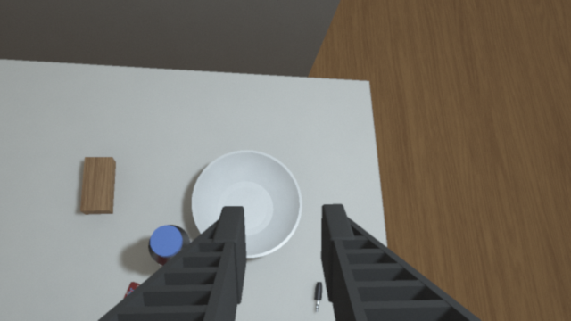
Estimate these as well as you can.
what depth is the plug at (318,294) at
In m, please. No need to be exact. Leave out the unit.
0.51
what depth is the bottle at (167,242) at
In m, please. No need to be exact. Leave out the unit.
0.40
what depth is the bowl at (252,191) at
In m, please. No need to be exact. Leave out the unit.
0.54
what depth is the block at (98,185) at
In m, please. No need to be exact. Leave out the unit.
0.49
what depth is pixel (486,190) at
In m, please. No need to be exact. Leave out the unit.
1.39
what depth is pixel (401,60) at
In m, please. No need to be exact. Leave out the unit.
1.50
